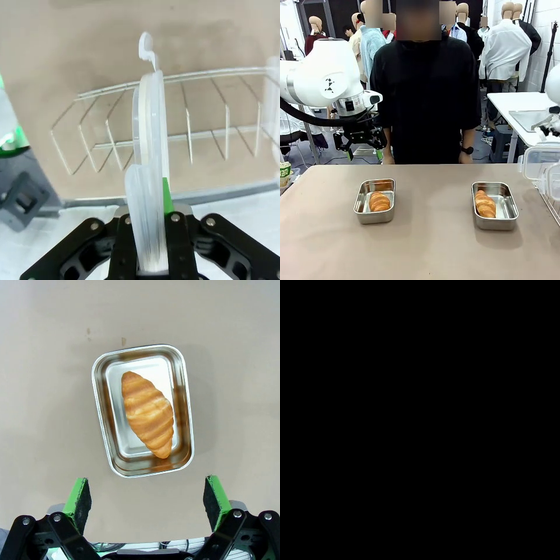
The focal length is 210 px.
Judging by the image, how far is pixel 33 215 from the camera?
1614 millimetres

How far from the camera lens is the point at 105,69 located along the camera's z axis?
27.9cm

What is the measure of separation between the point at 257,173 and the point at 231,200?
3.991ft

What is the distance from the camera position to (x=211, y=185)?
36.1 centimetres

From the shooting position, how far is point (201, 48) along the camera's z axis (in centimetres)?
24.8

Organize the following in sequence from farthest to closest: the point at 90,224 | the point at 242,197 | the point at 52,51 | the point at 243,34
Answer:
the point at 242,197 > the point at 52,51 > the point at 243,34 > the point at 90,224

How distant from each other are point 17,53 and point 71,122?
146 mm

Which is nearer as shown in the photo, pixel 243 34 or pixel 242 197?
pixel 243 34

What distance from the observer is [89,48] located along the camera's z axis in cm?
26.6

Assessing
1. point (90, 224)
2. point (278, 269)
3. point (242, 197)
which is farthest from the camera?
point (242, 197)

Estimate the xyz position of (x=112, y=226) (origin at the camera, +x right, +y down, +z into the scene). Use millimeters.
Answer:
(-15, 45, 105)

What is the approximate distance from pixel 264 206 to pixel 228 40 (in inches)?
55.71

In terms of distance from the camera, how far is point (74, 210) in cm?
167.3

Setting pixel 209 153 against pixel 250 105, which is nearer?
pixel 250 105

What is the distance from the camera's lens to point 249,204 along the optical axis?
1323 millimetres

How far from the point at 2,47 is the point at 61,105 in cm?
15.0

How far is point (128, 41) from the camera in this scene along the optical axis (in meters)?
0.255

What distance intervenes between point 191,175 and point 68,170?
0.224 m

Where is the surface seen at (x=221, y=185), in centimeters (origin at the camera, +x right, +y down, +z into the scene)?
(14.7, 8.1, 35.8)

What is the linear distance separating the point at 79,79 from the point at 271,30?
0.276m

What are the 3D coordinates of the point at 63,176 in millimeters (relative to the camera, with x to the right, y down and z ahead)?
(-150, 71, 396)

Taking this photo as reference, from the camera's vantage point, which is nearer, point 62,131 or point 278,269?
point 278,269

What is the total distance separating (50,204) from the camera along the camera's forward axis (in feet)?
5.919
